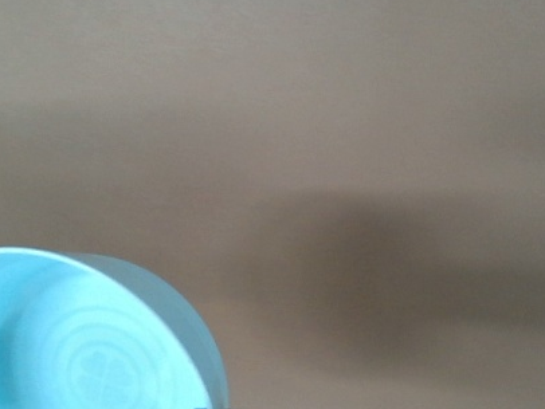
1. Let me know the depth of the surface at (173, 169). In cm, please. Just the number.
33.4
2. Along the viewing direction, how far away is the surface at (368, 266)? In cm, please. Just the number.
31.4
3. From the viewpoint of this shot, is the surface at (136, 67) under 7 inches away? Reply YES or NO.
NO.
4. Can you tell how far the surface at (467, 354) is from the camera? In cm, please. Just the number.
31.1
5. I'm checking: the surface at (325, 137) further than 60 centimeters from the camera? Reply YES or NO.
NO.
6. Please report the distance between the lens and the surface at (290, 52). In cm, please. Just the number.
29.2
